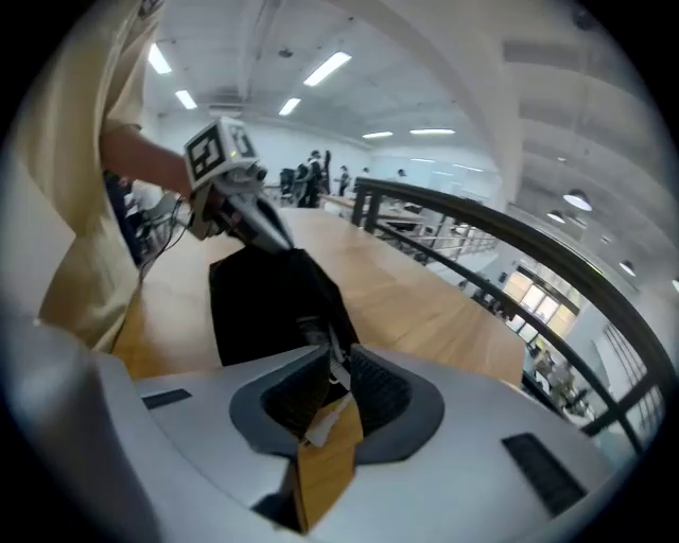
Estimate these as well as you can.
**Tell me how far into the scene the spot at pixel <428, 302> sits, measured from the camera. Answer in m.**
0.350 meters

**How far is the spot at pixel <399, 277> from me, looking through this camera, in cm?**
43.1 centimeters

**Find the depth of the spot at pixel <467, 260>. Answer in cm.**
288.6 centimeters

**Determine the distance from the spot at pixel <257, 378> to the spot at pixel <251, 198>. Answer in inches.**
8.0 inches

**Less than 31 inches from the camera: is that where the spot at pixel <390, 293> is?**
Yep

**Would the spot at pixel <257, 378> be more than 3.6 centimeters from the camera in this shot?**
Yep

